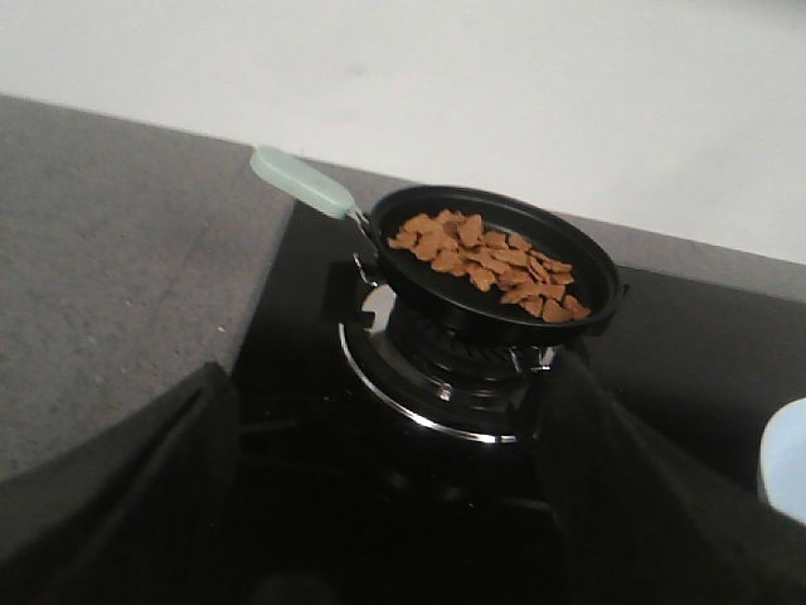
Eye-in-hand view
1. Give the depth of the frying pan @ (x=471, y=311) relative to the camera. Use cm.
32.5 cm
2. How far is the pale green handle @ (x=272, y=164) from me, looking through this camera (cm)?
34.8 cm
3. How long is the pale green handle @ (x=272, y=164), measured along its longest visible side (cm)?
6.7 cm
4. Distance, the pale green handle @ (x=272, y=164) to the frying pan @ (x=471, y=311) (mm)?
139 mm
